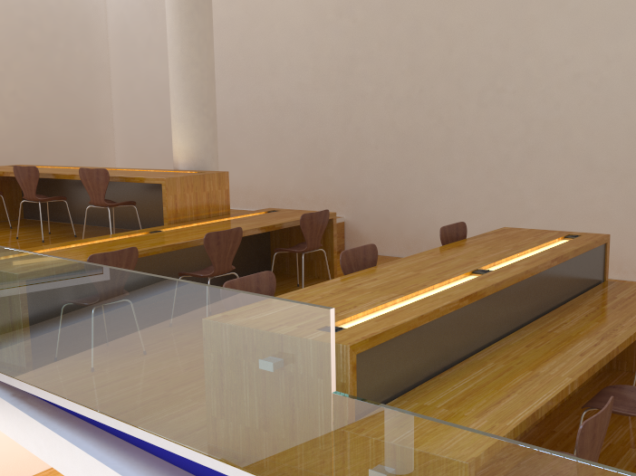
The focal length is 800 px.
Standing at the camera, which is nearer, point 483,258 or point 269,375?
point 269,375

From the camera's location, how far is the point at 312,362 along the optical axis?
3.01 m

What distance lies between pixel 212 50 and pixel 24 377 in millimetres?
3928

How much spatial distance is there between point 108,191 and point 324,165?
2.29 metres

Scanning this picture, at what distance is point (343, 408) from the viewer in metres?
2.93

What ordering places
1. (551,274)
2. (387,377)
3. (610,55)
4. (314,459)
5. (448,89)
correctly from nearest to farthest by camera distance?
1. (314,459)
2. (387,377)
3. (551,274)
4. (610,55)
5. (448,89)

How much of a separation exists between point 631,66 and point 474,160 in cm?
157

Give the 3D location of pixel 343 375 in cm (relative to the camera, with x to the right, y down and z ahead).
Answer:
(10, 52, 306)

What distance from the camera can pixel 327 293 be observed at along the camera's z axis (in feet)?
12.8

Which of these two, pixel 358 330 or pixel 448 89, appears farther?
pixel 448 89

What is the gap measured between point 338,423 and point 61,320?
1867 millimetres

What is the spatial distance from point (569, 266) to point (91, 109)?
713cm

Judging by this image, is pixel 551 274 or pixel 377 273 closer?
pixel 377 273

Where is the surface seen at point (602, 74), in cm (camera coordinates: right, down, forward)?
(236, -136, 683)

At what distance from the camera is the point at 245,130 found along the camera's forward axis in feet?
30.3

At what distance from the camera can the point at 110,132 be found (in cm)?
1053

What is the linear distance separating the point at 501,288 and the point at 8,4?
7393 millimetres

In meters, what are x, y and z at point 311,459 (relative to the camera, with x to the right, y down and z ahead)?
(-0.03, 0.85, 3.07)

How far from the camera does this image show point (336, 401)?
116 inches

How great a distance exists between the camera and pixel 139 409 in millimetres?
3783

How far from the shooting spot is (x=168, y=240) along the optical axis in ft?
18.7

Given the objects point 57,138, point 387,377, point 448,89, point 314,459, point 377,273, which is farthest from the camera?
point 57,138

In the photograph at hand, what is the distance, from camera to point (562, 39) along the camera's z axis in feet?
22.9
